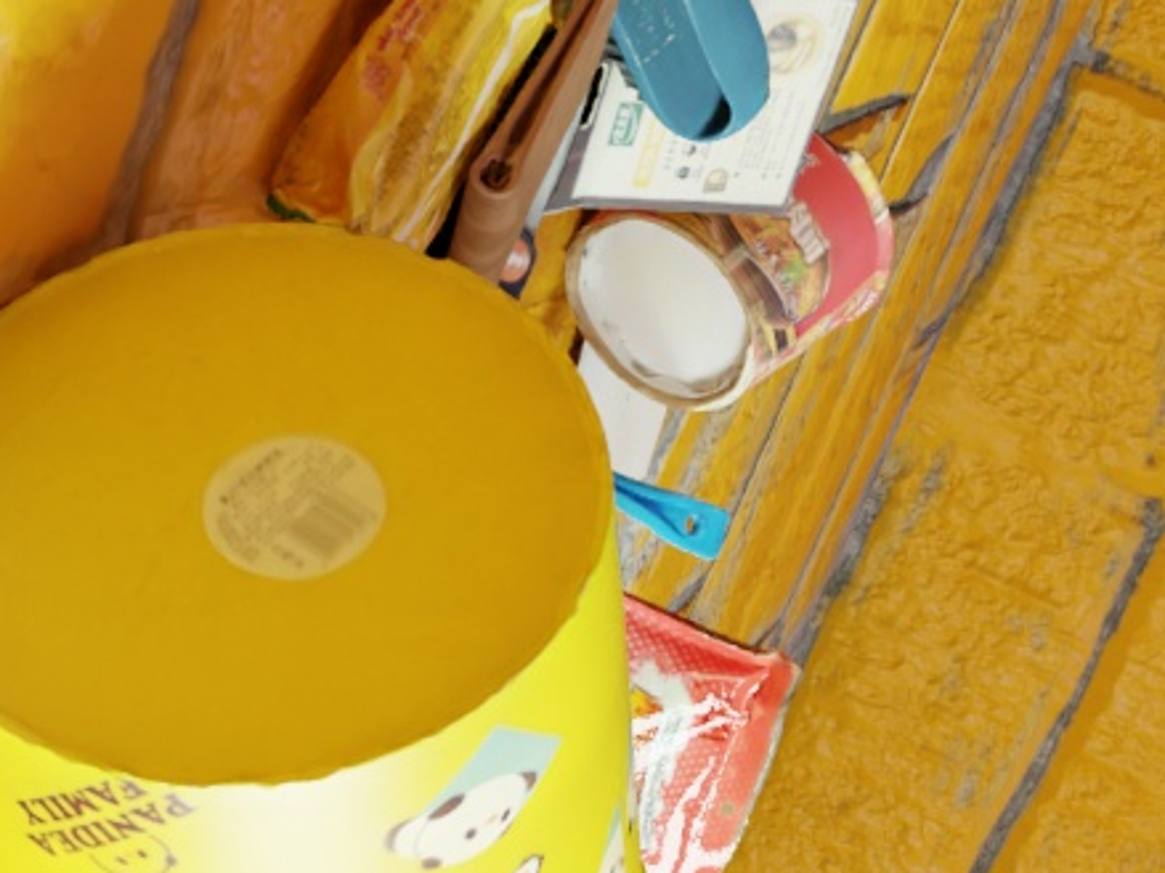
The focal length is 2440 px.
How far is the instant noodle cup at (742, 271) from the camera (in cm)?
117.4
